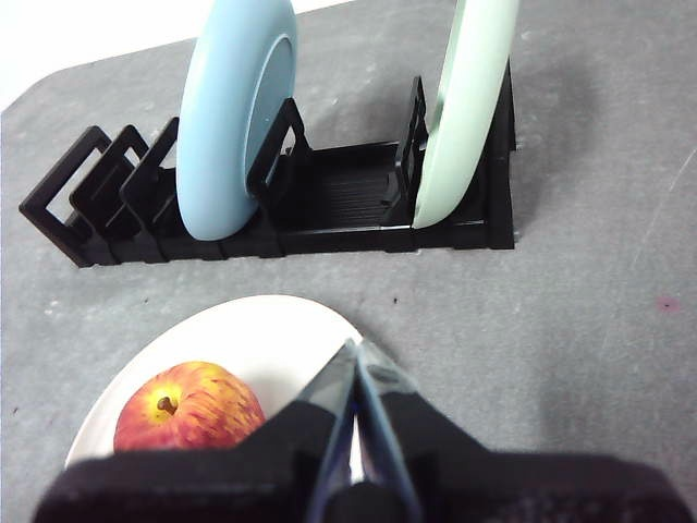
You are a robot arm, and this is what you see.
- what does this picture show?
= a gripper reaching over a white plate with a red and yellow apple on it, with a black rack holding a blue and a pale green dish behind it on a grey surface.
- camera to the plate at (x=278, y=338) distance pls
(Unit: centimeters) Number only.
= 33.2
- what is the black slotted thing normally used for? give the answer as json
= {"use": "holding plates or dishes upright"}
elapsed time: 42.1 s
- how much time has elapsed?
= 42.1 seconds
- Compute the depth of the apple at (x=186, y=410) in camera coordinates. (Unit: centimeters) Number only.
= 24.3
